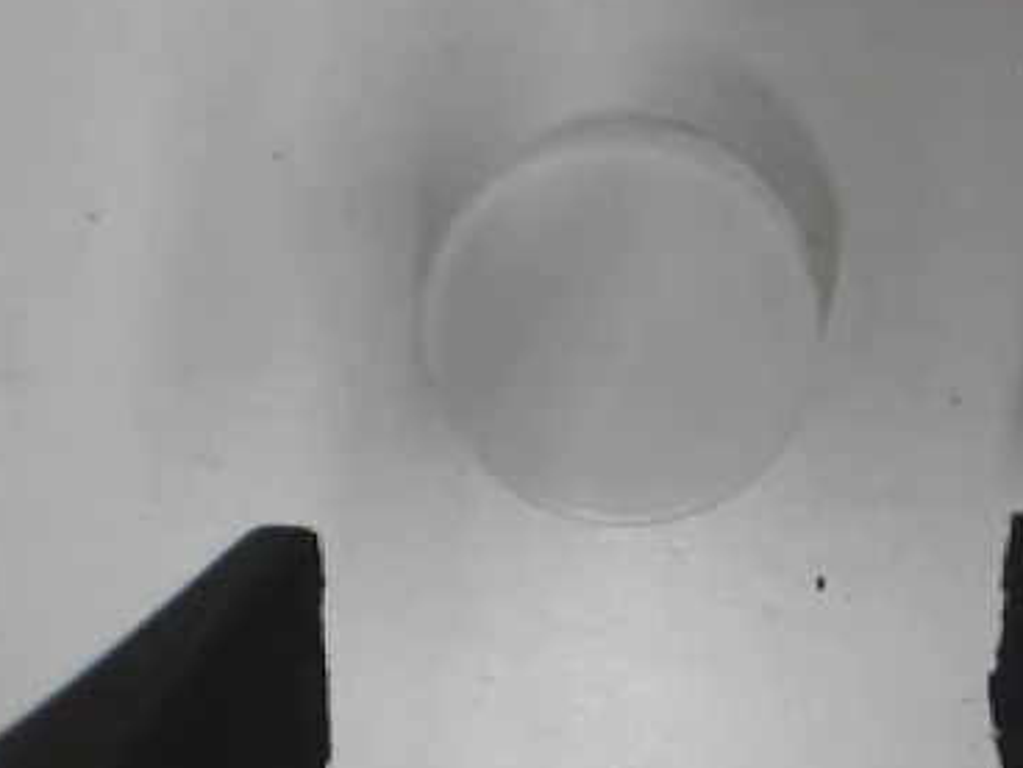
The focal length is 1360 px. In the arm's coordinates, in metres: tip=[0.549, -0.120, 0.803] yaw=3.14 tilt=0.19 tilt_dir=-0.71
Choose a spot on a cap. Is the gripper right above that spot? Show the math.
Cap: pixel (626, 318)
Spot straight below the gripper: (690, 523)
Offset right in the picture ≈ -0.008 m
Offset up in the picture ≈ 0.020 m
Picture right, in the arm's axes = (cos(yaw), sin(yaw)) = (cos(3.14), sin(3.14)) = (-1.000, 0.002)
Picture up, in the arm's axes = (-sin(yaw), cos(yaw)) = (-0.002, -1.000)
Move = offset right * picture right + offset up * picture up = -0.008 * (-1.000, 0.002) + 0.020 * (-0.002, -1.000) = (0.008, -0.020) m
New position = tip + move = (0.549, -0.120) + (0.008, -0.020) = (0.557, -0.140) m
Distance to move = sqrt(0.008^2 + (-0.020)^2) = 0.022 m
Lined up (within 0.02 m)? 0.022 >= 0.02, so no
